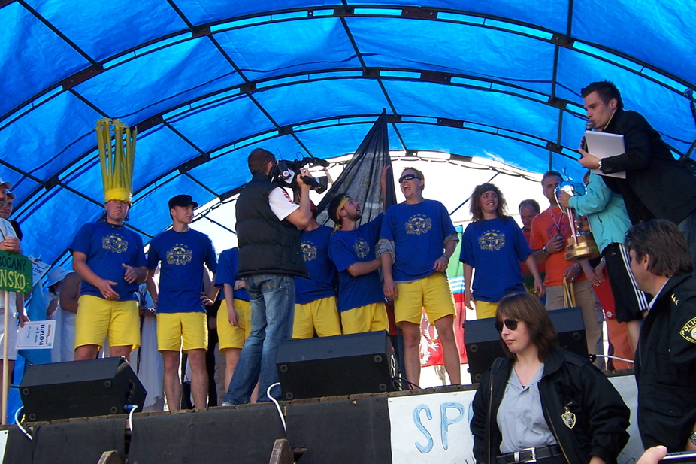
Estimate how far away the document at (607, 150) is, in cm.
395.0
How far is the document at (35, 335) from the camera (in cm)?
545.0
